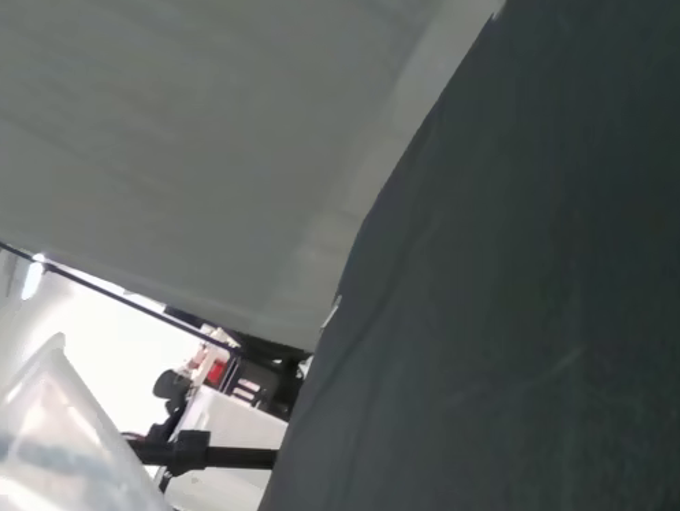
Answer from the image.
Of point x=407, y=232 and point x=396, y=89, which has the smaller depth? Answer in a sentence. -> For point x=407, y=232 versus point x=396, y=89, closer to the camera is point x=407, y=232.
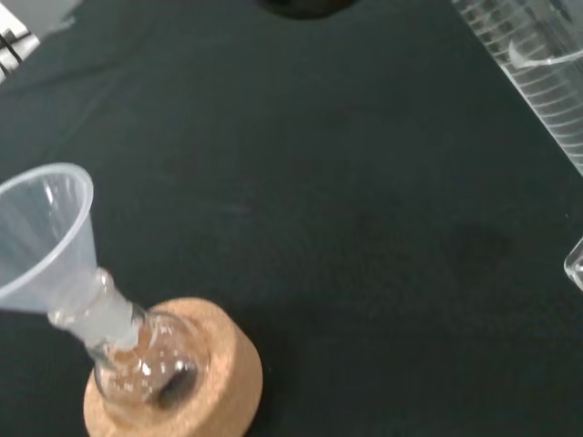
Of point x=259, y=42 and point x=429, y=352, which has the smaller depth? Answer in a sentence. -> For point x=259, y=42 versus point x=429, y=352, closer to the camera is point x=429, y=352.
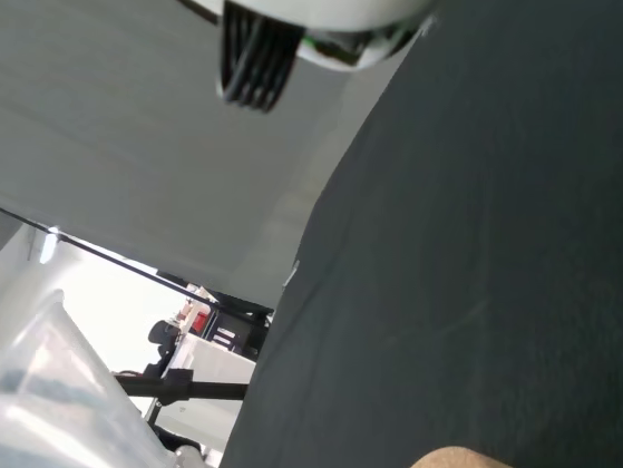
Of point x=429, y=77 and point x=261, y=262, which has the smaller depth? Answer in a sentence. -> For point x=429, y=77 versus point x=261, y=262, closer to the camera is point x=429, y=77.
